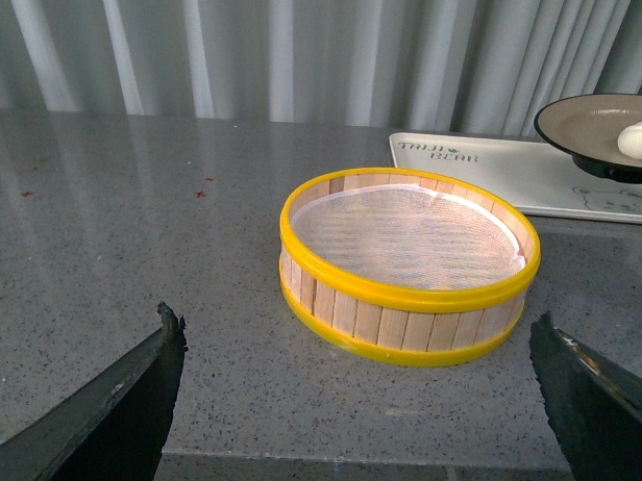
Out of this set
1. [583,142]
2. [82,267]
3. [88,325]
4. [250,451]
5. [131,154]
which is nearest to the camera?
[250,451]

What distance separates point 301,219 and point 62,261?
22.9 centimetres

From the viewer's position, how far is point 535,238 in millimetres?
338

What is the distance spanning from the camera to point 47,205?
0.48 m

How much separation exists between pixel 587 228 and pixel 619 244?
1.53 inches

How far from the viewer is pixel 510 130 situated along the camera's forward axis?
795mm

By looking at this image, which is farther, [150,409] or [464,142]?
[464,142]

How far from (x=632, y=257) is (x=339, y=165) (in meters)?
0.39

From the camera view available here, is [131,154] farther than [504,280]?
Yes

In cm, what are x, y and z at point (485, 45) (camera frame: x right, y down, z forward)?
(28.9, -34.4, 73.8)

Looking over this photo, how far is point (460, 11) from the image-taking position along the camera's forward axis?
2.249 ft

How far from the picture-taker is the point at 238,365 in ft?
0.95

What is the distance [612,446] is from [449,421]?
0.20 meters

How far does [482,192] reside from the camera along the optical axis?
0.42 meters

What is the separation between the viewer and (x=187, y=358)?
0.961ft

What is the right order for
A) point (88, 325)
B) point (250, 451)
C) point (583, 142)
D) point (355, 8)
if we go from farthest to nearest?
point (355, 8)
point (583, 142)
point (88, 325)
point (250, 451)

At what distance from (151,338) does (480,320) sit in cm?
24.8

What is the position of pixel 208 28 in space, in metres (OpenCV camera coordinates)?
(-0.191, -0.361, 0.709)

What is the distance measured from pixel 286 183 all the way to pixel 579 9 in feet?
1.84

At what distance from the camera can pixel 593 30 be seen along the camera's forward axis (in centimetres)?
69.8

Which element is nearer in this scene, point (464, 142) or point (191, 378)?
point (191, 378)

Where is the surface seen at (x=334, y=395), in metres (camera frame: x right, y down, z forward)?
(0.009, 0.103, 0.274)

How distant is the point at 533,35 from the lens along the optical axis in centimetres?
70.3
